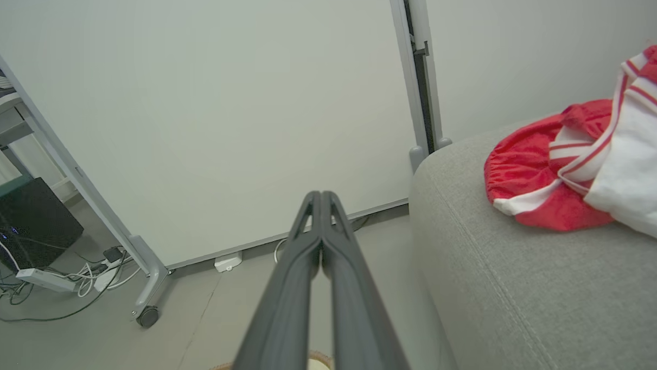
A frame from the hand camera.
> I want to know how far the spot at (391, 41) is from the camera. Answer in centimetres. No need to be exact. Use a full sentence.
The camera sees the spot at (391, 41) at a depth of 64 cm.
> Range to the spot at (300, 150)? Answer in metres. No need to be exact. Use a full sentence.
Looking through the camera, the spot at (300, 150) is about 0.76 m away.
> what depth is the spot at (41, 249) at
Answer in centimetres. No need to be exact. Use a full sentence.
From the viewpoint of this photo, the spot at (41, 249) is 150 cm away.
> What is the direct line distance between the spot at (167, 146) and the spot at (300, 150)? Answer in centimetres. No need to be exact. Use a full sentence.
The spot at (167, 146) and the spot at (300, 150) sit about 38 cm from each other.
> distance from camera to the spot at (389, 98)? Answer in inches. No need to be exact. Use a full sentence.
The spot at (389, 98) has a depth from the camera of 28 in.
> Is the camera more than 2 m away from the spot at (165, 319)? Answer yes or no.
No.
